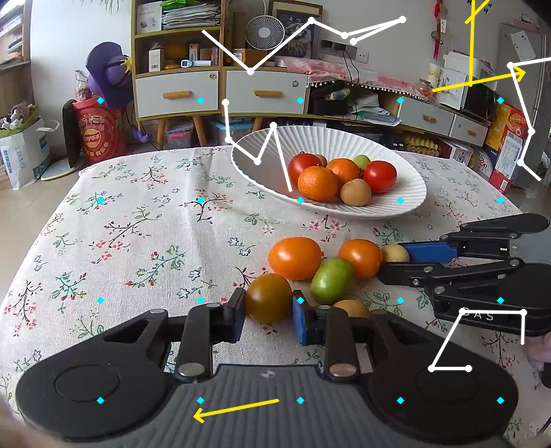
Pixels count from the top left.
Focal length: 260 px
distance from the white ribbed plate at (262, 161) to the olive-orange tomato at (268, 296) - 6.7 inches.
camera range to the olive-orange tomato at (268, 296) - 5.5 inches.
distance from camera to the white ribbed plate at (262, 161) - 10.5 inches.
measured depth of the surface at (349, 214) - 6.9 inches.
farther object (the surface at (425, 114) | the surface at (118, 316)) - The surface at (425, 114).
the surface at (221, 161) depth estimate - 12.8 inches.
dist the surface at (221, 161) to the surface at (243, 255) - 6.8 inches.
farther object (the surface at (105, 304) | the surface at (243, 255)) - The surface at (243, 255).
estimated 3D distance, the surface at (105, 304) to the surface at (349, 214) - 7.3 inches.
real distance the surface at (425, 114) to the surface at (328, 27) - 28.6 inches.
